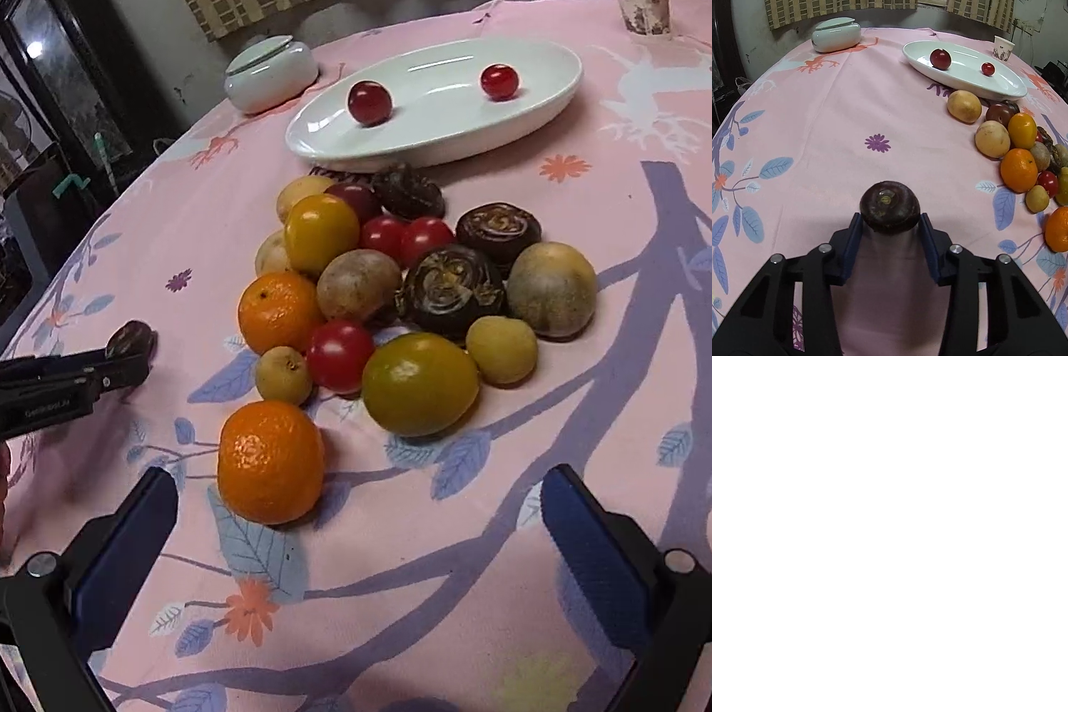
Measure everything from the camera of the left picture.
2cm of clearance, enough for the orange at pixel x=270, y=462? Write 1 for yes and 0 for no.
0

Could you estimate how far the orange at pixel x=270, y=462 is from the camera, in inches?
5.6

